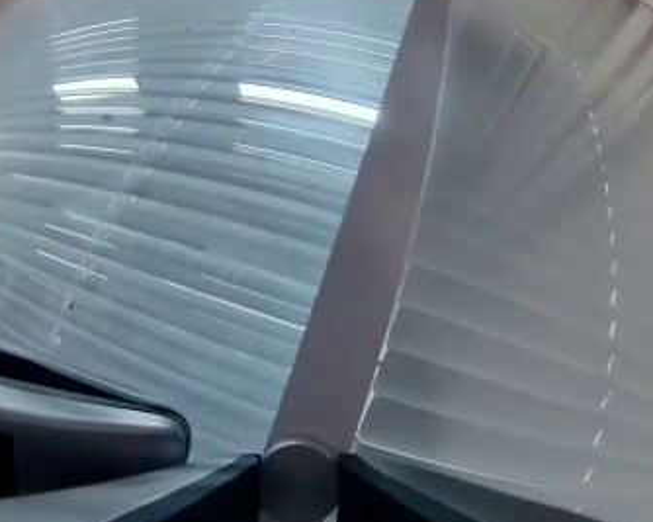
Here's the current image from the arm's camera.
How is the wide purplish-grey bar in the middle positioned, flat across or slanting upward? Slanting upward
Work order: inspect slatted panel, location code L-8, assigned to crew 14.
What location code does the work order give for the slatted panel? Location code L-8
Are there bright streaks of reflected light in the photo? Yes, there are bright white streaks of reflected light on the left side.
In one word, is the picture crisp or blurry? Blurry
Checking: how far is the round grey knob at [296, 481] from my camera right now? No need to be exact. 0.09 metres.
